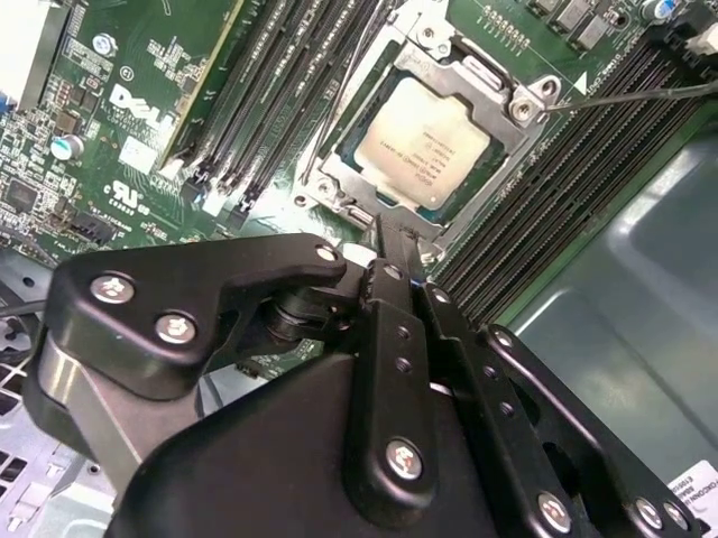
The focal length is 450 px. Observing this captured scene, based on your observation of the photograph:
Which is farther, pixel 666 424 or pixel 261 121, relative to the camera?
pixel 261 121

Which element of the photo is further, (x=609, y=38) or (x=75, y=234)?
(x=75, y=234)

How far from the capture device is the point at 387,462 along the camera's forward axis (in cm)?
6.0

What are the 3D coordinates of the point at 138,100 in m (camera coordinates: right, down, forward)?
(-0.088, -0.067, 0.177)

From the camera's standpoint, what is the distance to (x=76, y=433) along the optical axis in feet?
0.247

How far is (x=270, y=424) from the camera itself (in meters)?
0.066

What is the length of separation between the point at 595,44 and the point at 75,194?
0.220 m

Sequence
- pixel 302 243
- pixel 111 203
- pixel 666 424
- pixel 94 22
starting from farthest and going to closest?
pixel 111 203 > pixel 94 22 > pixel 666 424 > pixel 302 243

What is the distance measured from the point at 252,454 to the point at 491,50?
0.167 m

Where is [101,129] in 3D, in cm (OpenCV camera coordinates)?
(-10.6, -5.7, 18.2)

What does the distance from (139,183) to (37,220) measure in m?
0.053

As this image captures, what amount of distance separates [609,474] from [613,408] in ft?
0.256

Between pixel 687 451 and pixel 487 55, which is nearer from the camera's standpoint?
pixel 687 451

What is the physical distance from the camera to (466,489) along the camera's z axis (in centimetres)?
7.1

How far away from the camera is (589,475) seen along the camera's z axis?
92 mm

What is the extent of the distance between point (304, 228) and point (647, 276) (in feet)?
0.467

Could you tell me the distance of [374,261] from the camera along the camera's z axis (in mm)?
126

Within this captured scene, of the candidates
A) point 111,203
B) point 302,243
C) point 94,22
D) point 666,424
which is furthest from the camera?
point 111,203

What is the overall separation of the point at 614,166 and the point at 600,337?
0.242 feet

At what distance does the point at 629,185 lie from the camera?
193 millimetres

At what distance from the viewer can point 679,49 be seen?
6.34 inches

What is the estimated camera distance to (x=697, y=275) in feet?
0.510

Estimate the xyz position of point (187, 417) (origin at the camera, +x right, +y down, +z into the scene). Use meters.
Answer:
(-0.026, 0.023, 0.068)
